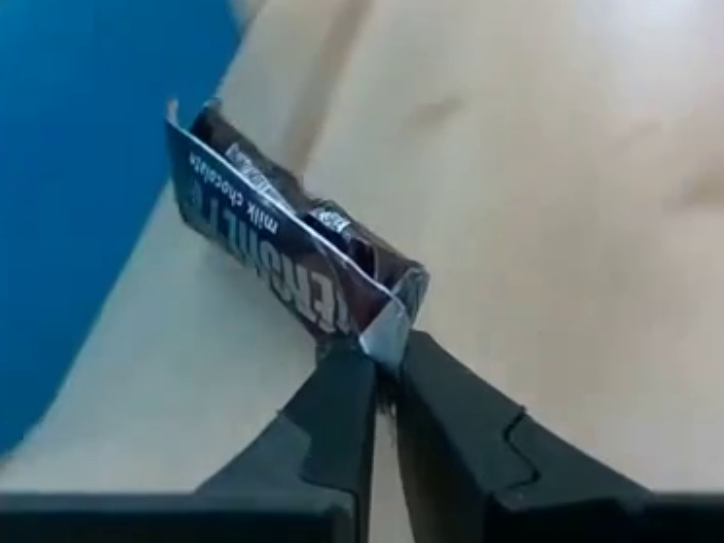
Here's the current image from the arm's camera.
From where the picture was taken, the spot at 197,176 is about 13 centimetres away.
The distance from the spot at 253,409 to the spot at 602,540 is 10 centimetres.
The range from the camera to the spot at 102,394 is 14 centimetres.
